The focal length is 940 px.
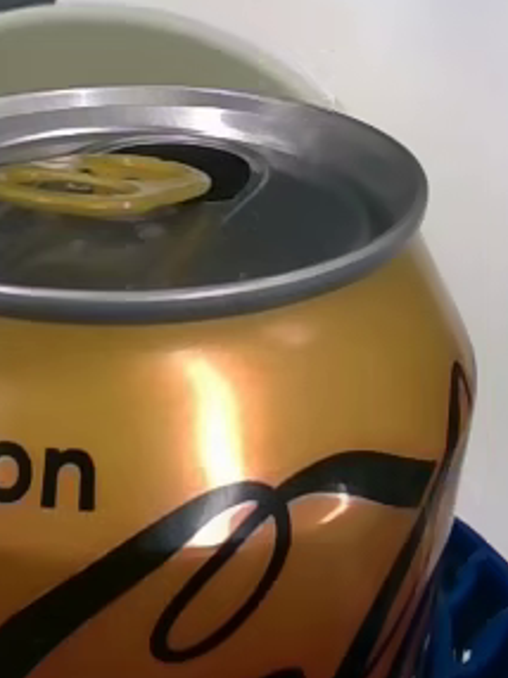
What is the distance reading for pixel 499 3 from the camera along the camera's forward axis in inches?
23.05

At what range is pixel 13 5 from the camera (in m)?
1.304

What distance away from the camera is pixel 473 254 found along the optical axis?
558 millimetres

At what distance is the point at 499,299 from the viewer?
1.827 feet

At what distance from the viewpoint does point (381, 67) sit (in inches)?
22.23

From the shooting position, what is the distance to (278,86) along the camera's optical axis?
29.8 cm

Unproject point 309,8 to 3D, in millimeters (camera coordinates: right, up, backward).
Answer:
(35, 205, -562)

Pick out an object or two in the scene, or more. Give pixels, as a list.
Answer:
- can (134, 489)

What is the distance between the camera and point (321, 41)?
0.561m

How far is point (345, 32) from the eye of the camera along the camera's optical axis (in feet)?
1.850
